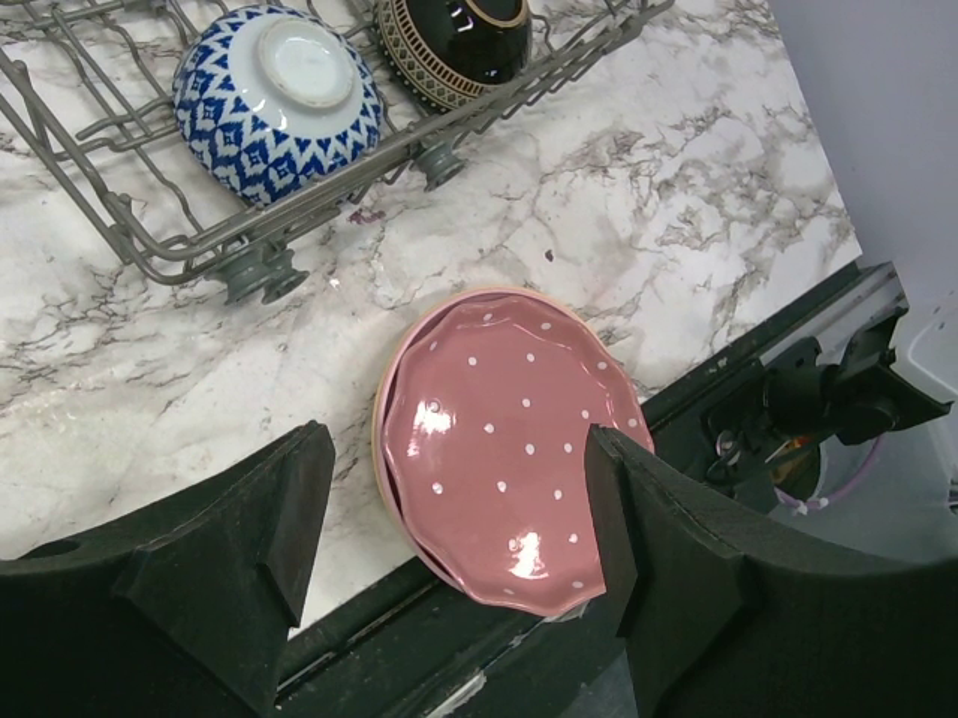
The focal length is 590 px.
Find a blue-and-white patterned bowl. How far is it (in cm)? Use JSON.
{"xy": [277, 108], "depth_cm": 29.5}
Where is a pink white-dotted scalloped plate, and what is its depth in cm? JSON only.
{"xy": [500, 389], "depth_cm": 38.1}
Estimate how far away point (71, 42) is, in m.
0.30
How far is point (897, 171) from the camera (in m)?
0.67
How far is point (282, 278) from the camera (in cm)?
29.7
